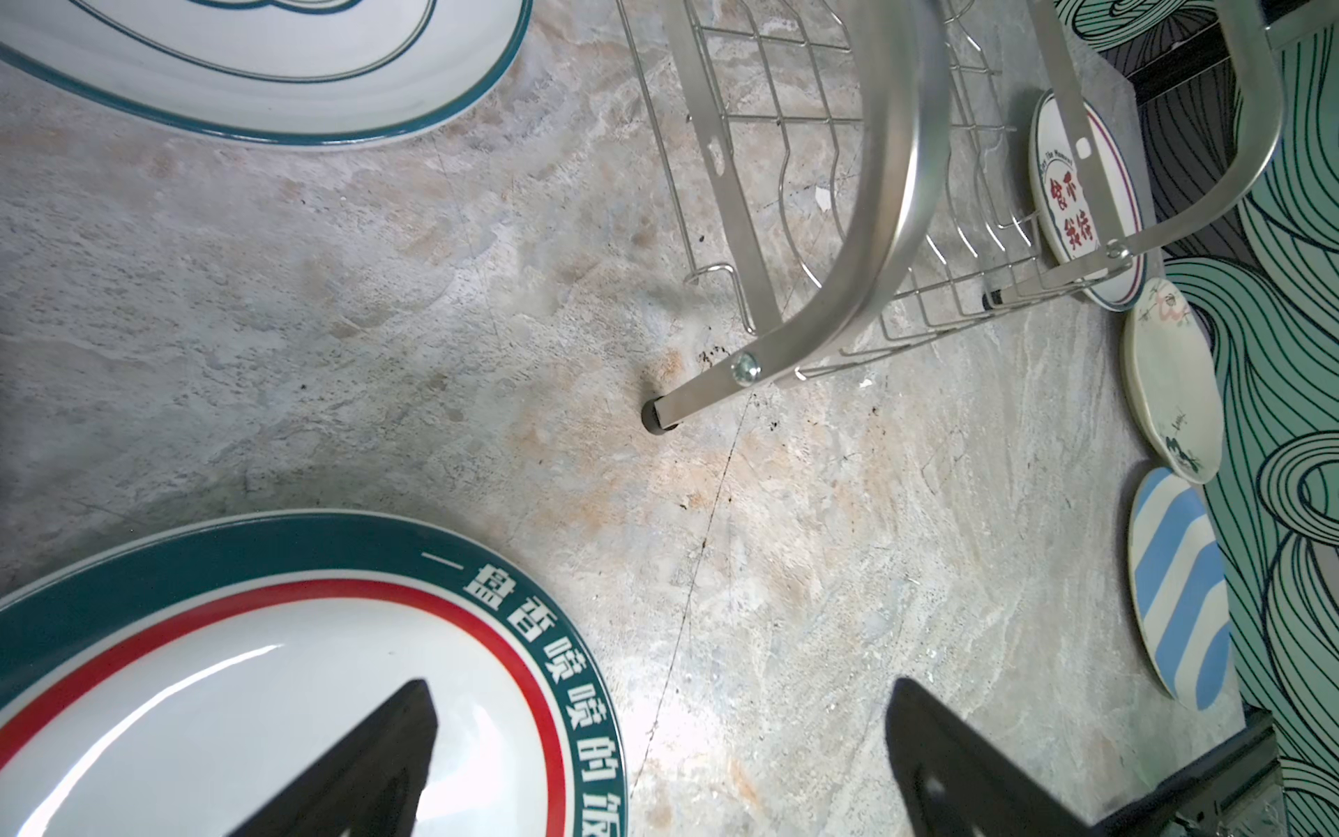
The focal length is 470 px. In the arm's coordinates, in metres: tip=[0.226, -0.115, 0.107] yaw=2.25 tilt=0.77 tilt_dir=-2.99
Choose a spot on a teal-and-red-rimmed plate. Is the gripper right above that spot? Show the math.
Teal-and-red-rimmed plate: at (202, 655)
Where the gripper would land: (555, 624)
Offset right in the image: about -0.101 m
Offset up in the image: about -0.002 m
Image right, in the arm's axes = (cos(yaw), sin(yaw)) = (cos(2.25), sin(2.25)) = (-0.628, 0.778)
Image up, in the arm's axes = (-sin(yaw), cos(yaw)) = (-0.778, -0.628)
Move = offset right * image right + offset up * image up = -0.101 * (-0.628, 0.778) + (-0.002) * (-0.778, -0.628) = (0.065, -0.077) m
Target = tip + move = (0.226, -0.115) + (0.065, -0.077) = (0.291, -0.192) m
Length of the move = sqrt(0.065^2 + (-0.077)^2) = 0.101 m
Lined up (within 0.02 m)? 0.101 >= 0.02, so no
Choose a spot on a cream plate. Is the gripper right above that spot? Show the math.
Cream plate: at (258, 71)
Where the gripper would land: (555, 624)
Offset right in the image: about -0.106 m
Offset up in the image: about 0.176 m
Image right, in the arm's axes = (cos(yaw), sin(yaw)) = (cos(2.25), sin(2.25)) = (-0.628, 0.778)
Image up, in the arm's axes = (-sin(yaw), cos(yaw)) = (-0.778, -0.628)
Move = offset right * image right + offset up * image up = -0.106 * (-0.628, 0.778) + 0.176 * (-0.778, -0.628) = (-0.070, -0.193) m
Target = tip + move = (0.226, -0.115) + (-0.070, -0.193) = (0.156, -0.308) m
Length of the move = sqrt((-0.070)^2 + (-0.193)^2) = 0.205 m
Lined up (within 0.02 m)? 0.205 >= 0.02, so no
